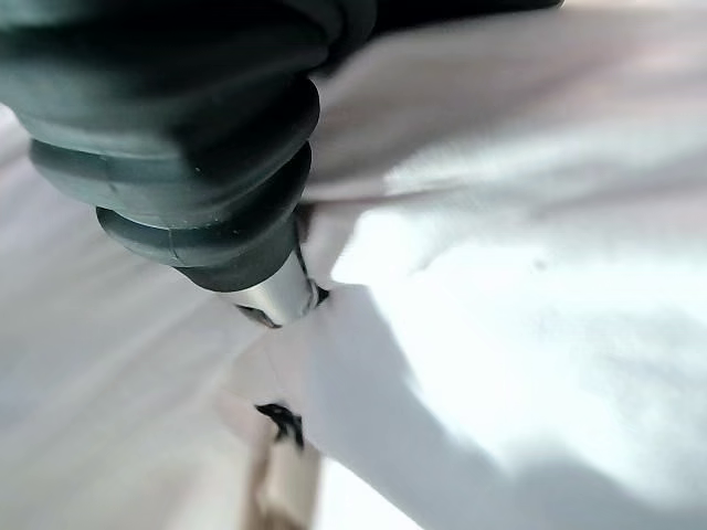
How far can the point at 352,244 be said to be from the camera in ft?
0.251

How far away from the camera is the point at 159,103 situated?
0.116 feet

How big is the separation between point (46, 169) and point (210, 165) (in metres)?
0.026

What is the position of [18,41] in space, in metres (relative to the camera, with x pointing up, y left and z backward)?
(0.022, 0.030, -0.032)

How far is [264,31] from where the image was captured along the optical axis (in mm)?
38

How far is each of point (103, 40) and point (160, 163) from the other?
13mm

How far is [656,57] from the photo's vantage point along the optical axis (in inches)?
2.95

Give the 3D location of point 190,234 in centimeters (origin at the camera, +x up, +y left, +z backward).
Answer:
(0.7, 2.2, -5.3)

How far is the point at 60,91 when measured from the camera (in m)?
0.034

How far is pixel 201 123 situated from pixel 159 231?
2.3cm

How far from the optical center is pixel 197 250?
54mm

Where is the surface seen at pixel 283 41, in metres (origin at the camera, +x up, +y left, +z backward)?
(0.027, 0.006, -0.039)

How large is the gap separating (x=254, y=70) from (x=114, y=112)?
0.015m

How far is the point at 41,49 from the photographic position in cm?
3.2

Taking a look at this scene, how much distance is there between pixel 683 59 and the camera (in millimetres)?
75

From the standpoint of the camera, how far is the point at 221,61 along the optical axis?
0.036 m
